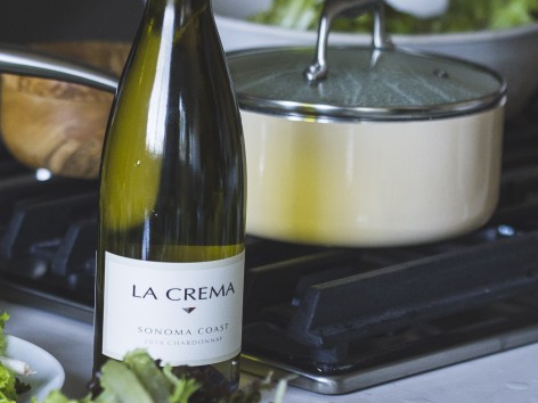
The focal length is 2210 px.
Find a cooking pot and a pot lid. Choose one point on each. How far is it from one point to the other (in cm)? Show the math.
Cooking pot: pixel (337, 132), depth ≈ 141.6 cm
Pot lid: pixel (360, 76), depth ≈ 147.7 cm
Gap in the image plane ≈ 4.7 cm
Depth gap = 147.7 - 141.6 = 6.1 cm
Distance = sqrt(gap in the image plane^2 + depth gap^2) = sqrt(4.7^2 + 6.1^2) = 7.7 cm
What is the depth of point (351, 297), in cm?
140.0
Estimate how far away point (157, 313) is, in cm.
125.1
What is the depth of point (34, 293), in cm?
152.4
